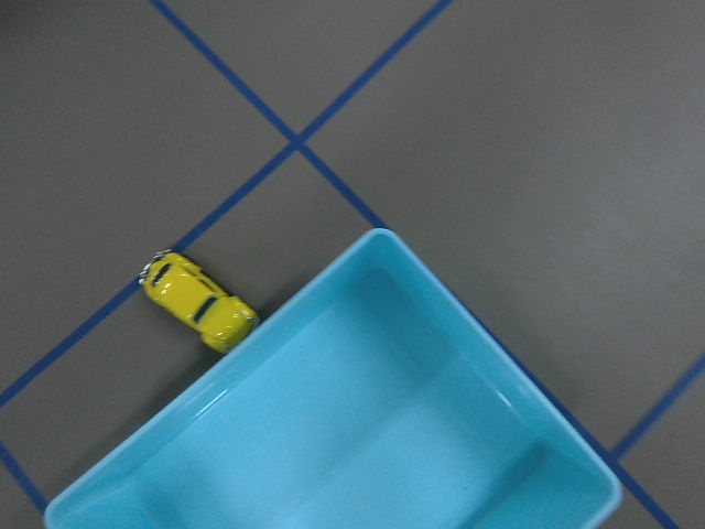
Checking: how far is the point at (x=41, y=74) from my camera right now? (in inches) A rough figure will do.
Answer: Around 20 in
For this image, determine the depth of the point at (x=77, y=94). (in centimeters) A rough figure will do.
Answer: Around 52 cm
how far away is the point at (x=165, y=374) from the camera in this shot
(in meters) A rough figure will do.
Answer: Around 0.47 m
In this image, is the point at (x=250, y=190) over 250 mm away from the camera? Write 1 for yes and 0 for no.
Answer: 1
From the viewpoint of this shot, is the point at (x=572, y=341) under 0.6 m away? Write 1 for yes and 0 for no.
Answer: 1
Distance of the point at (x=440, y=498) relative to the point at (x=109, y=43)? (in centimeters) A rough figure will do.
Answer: Around 54 cm
